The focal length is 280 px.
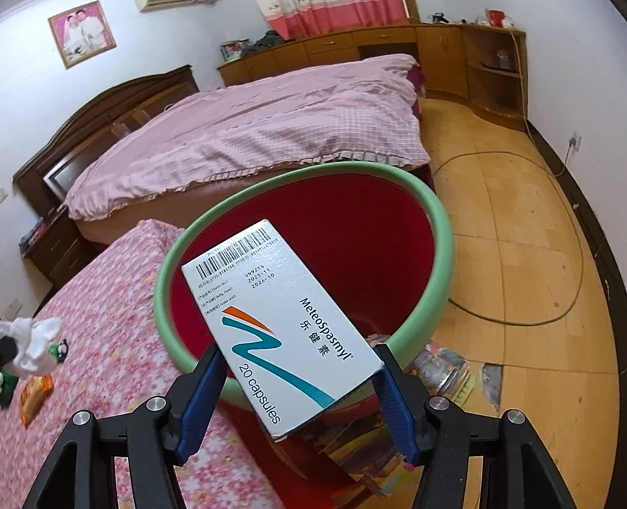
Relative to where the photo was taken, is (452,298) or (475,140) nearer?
(452,298)

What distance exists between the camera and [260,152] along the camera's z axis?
65.3cm

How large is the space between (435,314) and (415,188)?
4.23 inches

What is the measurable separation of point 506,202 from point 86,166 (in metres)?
2.607

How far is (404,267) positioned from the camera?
0.920ft

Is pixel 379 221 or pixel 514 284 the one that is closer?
pixel 379 221

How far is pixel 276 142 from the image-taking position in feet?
2.099

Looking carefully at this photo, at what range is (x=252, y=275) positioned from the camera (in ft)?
0.377

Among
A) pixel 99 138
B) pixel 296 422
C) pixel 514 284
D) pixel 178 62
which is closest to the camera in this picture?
pixel 296 422

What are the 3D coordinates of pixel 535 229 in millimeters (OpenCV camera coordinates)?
(911, -127, 859)

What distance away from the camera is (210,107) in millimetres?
1598

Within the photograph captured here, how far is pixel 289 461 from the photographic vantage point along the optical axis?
0.317 metres

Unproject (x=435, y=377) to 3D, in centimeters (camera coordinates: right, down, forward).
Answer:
(17.1, 16.7, 32.9)

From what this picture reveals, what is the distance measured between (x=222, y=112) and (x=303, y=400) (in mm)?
1525

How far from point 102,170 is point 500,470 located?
1.945 m

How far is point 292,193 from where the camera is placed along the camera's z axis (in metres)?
0.302

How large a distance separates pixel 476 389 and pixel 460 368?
1.178 ft

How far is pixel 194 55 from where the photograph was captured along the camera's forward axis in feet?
7.636

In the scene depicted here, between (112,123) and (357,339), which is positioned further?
(112,123)

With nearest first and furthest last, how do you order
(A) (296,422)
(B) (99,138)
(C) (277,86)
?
(A) (296,422), (C) (277,86), (B) (99,138)

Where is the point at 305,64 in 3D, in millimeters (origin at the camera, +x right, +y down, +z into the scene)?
(-56, -2006, 2401)

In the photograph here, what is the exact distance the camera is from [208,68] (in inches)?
101.09

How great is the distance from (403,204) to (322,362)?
0.181 meters
